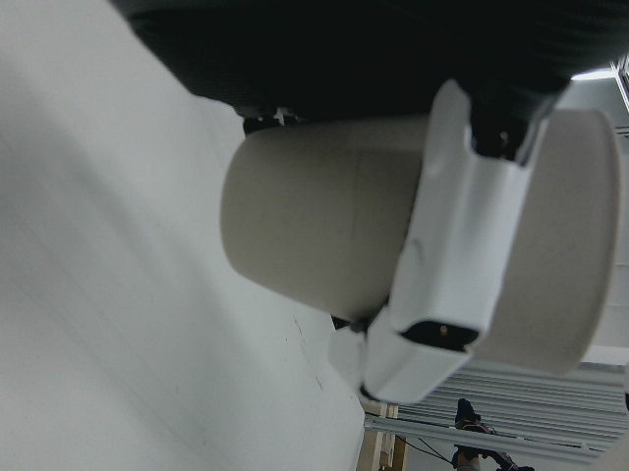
Tell me the distance from the camera to the spot at <417, 435>. Round it. Answer: 113 centimeters
farther from camera: the spot at <367, 85> or the spot at <98, 15>? Answer: the spot at <98, 15>
How far back from the spot at <350, 375> is the spot at <224, 109> along the optical axis? Round it. Answer: 42 centimeters
i need the depth for the spot at <25, 210>
Round it. Answer: 30 centimeters
Can you estimate how far the spot at <224, 109> is from the spot at <98, 15>? Round it. Answer: 19 centimeters
what is distance of the spot at <294, 188> to the camera
Round it. Answer: 12 centimeters
